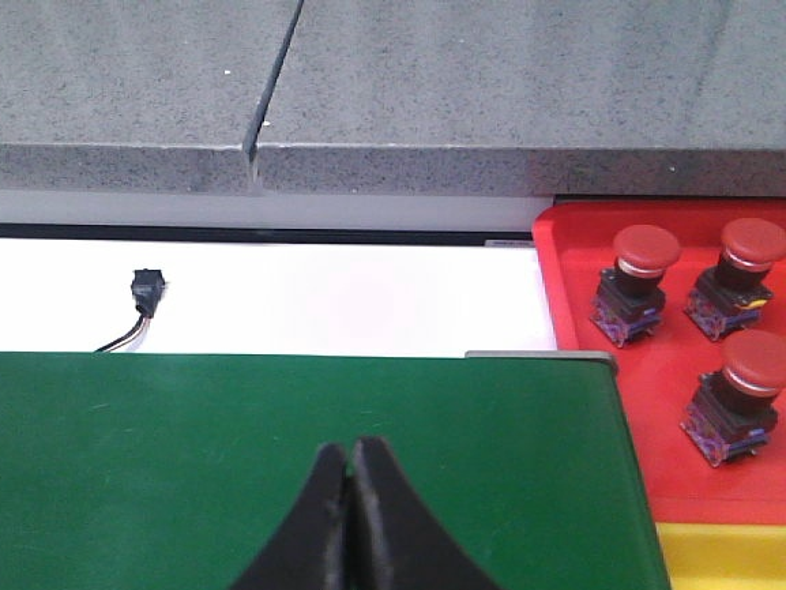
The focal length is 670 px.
Operator: Moving the yellow tray at pixel (726, 568) away from the photo's centre by pulling: which side is the puller on, left or right?
A. left
B. right
Robot: B. right
Operator: Which half of the photo should I crop off to keep the red cap at pixel (753, 354), right or left?
A. right
B. left
Robot: B. left
Operator: Sweeping your eyes across from the left edge, would the red cap at pixel (753, 354) be seen after or before the midpoint?
A. after
B. before
Robot: A. after
Operator: Is there more horizontal room between the red button at pixel (753, 239) and the right edge of the photo than between it and the left edge?
A. yes
B. no
Robot: B. no
